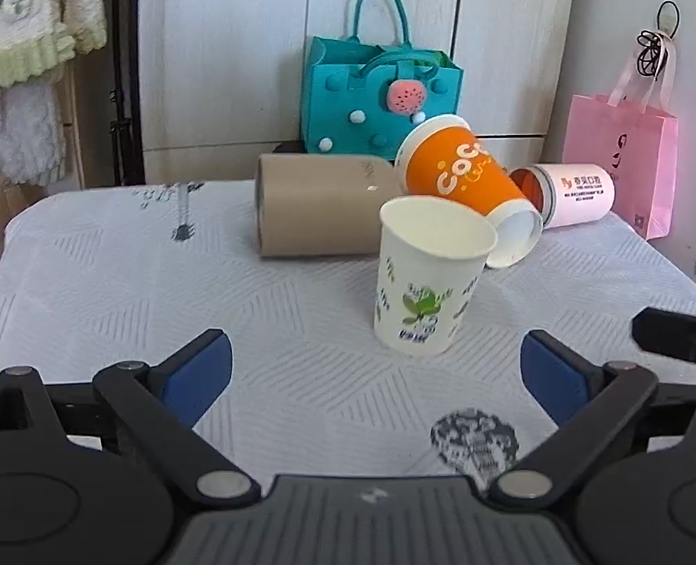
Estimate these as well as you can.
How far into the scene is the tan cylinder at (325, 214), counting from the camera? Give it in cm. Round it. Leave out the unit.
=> 35
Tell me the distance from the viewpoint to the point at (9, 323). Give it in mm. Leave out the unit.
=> 282
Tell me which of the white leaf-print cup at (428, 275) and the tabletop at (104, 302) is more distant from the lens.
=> tabletop
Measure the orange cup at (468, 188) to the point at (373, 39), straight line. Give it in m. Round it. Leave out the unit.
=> 0.74
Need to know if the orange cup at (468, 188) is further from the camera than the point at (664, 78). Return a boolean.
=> false
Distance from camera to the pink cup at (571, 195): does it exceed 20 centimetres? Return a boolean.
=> true
